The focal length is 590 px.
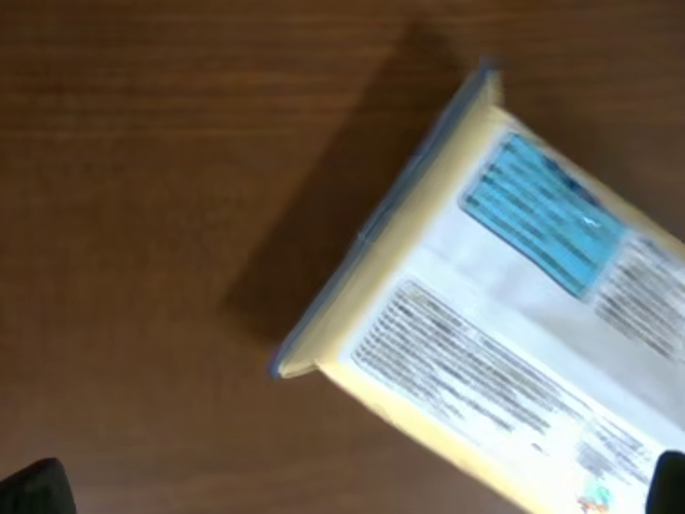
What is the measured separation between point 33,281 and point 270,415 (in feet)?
0.345

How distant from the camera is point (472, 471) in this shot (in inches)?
8.68

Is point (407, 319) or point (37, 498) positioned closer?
point (37, 498)

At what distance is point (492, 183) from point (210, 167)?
4.21 inches

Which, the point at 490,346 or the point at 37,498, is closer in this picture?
the point at 37,498

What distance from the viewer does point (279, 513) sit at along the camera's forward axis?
240 millimetres

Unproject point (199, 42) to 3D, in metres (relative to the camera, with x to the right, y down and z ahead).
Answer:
(-0.054, -0.081, 0.228)

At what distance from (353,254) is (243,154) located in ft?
0.189

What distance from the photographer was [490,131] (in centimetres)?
20.7

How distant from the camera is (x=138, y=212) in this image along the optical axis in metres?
0.230

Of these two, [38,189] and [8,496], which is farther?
[38,189]

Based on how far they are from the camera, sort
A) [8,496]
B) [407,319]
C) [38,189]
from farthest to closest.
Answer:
[38,189]
[407,319]
[8,496]

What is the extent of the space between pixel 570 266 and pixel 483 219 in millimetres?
37

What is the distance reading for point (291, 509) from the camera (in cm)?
24.0

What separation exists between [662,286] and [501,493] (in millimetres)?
101

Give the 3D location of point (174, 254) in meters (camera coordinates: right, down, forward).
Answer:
(-0.065, -0.001, 0.232)

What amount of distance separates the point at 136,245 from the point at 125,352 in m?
0.042

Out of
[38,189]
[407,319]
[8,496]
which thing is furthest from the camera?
[38,189]

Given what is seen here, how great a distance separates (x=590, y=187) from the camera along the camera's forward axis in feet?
0.701

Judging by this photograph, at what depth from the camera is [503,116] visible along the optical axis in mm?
208

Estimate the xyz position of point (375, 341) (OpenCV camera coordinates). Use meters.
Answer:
(0.012, 0.030, 0.206)

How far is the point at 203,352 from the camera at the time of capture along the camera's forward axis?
0.235m

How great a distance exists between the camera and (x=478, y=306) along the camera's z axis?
8.07 inches
